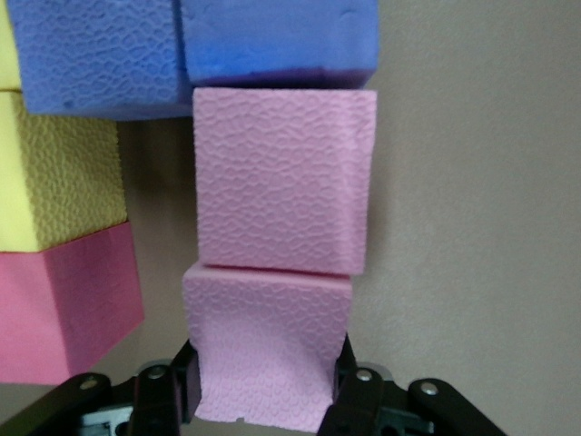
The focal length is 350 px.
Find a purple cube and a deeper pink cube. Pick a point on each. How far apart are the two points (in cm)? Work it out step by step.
Purple cube: pixel (276, 41), depth ≈ 10.8 cm
Deeper pink cube: pixel (59, 303), depth ≈ 14.3 cm
Difference in the image plane ≈ 12.7 cm
Depth difference = 14.3 − 10.8 = 3.5 cm
Total distance = √(difference in the image plane² + depth difference²) = √(12.7² + 3.5²) = 13.2 cm
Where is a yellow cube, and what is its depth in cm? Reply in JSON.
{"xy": [54, 173], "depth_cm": 14.4}
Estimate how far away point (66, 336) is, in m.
0.146
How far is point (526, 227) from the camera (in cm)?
16.8
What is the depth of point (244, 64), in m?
0.111
